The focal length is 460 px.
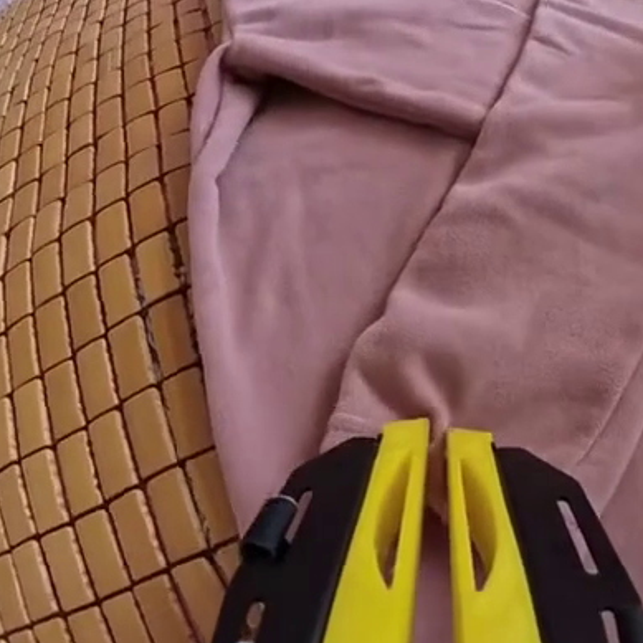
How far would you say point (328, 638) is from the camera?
6.2 cm

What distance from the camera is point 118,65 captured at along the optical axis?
351 mm

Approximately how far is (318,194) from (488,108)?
0.106m

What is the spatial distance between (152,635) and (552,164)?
304mm

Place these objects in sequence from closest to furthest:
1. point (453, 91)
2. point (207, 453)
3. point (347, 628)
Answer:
point (347, 628)
point (207, 453)
point (453, 91)

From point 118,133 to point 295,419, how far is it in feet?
0.808

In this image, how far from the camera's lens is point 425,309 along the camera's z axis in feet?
0.655

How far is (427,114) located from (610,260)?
0.408ft

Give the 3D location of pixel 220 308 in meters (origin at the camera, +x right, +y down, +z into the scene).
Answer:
(-0.047, -0.007, 0.220)

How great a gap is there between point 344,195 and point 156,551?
0.187 m

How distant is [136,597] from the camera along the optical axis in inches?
7.33

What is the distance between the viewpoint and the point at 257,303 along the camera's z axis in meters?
0.218

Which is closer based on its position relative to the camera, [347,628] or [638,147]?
[347,628]

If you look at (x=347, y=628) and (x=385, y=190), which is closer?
(x=347, y=628)

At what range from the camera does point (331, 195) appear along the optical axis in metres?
0.235

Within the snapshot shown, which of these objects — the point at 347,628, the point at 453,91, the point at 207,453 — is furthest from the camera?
the point at 453,91

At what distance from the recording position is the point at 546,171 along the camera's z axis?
22.4 cm

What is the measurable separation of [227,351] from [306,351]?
0.036 meters

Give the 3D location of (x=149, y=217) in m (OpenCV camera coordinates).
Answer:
(-0.097, -0.060, 0.261)

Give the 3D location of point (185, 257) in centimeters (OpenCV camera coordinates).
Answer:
(-7.0, -3.4, 24.3)

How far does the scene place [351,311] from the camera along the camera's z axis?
20.7 centimetres

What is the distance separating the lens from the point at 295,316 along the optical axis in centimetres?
21.2

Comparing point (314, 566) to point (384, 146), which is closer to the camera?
point (314, 566)
